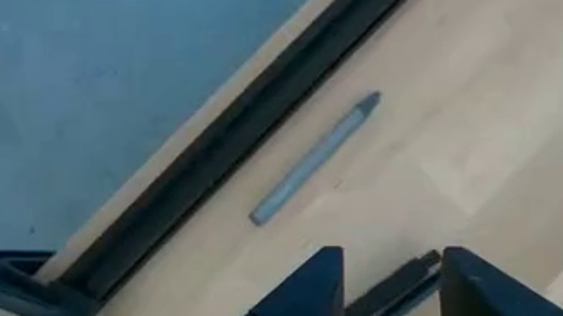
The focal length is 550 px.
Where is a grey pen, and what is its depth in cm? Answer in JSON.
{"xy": [330, 142], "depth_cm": 27.1}
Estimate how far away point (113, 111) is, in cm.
117.1
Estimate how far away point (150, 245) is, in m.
0.265
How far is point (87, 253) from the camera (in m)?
0.261
